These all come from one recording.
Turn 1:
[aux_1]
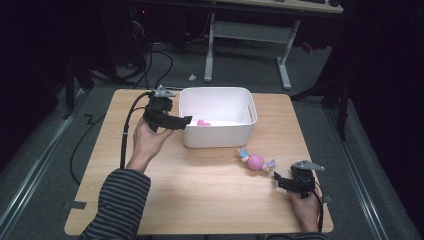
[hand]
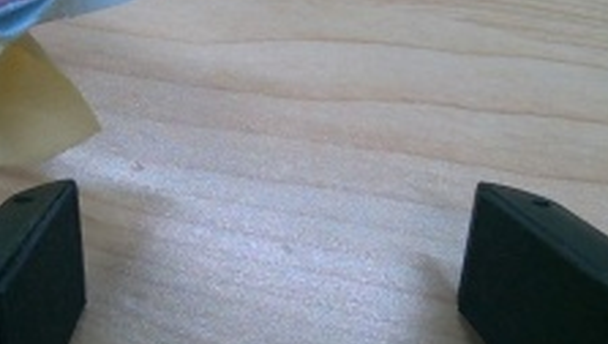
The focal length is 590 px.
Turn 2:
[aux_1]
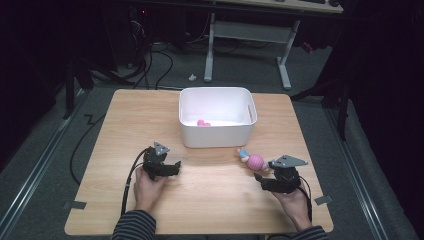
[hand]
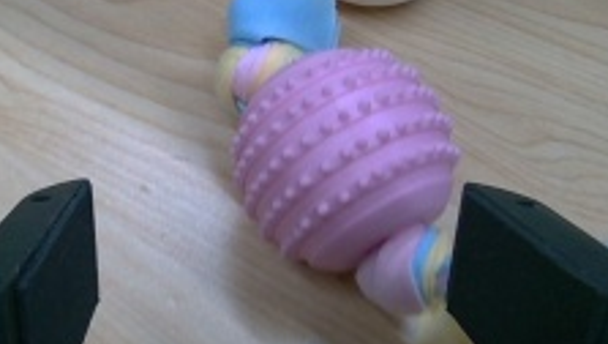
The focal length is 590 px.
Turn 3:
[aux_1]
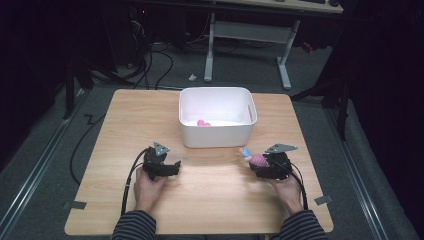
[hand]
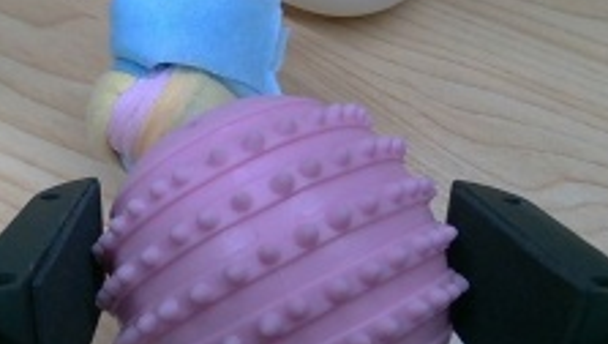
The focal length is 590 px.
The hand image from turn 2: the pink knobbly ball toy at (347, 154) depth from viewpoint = 132 mm.
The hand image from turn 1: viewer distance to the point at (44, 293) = 70 mm.
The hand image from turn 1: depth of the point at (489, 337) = 92 mm.
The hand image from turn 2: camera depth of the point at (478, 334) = 97 mm.
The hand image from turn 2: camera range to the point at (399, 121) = 136 mm.
